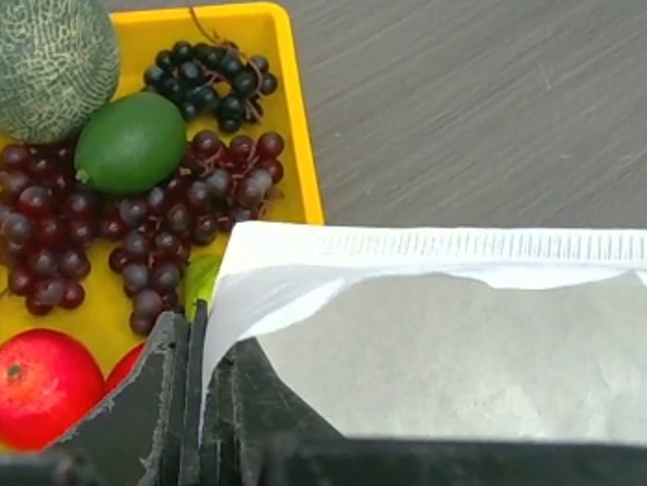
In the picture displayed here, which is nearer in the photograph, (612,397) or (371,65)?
(612,397)

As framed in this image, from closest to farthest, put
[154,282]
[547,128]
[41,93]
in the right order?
1. [41,93]
2. [154,282]
3. [547,128]

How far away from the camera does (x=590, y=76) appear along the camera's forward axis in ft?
2.15

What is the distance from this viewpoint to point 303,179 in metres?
0.50

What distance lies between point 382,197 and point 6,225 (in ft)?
0.92

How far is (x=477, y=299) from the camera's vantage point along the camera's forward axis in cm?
15.1

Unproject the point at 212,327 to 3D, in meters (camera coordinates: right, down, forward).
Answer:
(-0.021, 0.016, 0.137)

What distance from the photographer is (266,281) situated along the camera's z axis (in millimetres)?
148

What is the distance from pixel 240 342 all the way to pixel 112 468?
5.5 centimetres

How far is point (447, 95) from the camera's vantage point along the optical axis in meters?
0.63

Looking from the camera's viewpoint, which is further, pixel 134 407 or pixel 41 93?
pixel 41 93

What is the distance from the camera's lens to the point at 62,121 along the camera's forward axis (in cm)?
46.7

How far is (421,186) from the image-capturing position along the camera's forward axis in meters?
0.59

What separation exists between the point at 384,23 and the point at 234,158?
215mm

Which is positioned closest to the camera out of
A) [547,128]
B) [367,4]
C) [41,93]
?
[41,93]

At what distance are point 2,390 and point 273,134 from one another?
26.3 centimetres

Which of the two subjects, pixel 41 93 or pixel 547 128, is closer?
pixel 41 93

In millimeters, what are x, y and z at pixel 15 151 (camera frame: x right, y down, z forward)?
(-219, -66, 495)

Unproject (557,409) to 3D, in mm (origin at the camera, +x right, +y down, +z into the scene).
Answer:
(45, 32, 147)

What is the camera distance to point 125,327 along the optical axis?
0.50m

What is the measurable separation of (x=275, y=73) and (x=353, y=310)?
44.2cm

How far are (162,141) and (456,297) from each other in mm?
364

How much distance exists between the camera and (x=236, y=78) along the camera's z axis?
555 millimetres
